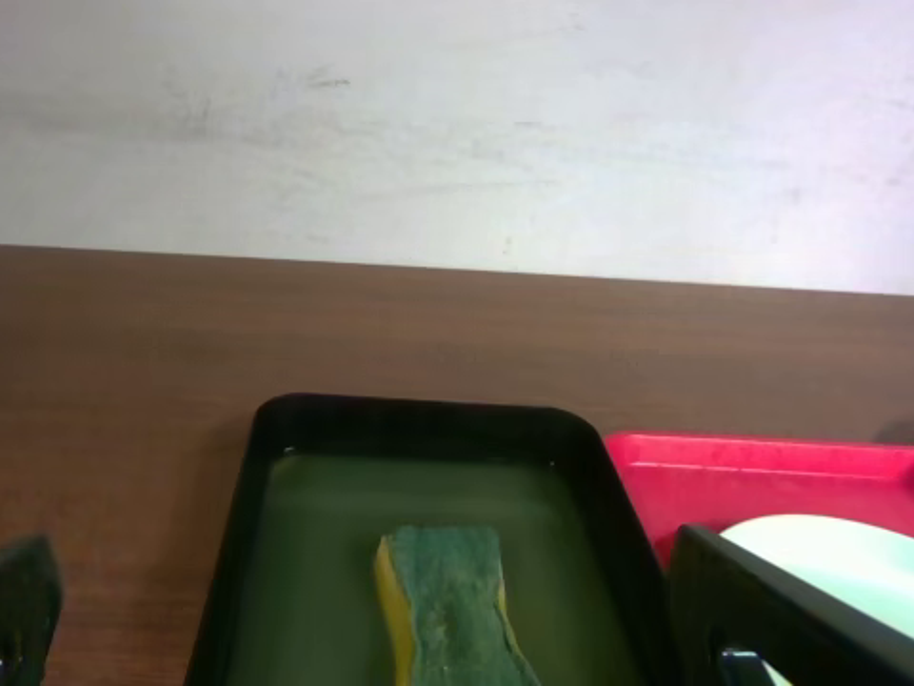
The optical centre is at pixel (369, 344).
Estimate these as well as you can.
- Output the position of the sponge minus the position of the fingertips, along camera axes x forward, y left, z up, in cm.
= (16.6, -3.2, -6.6)
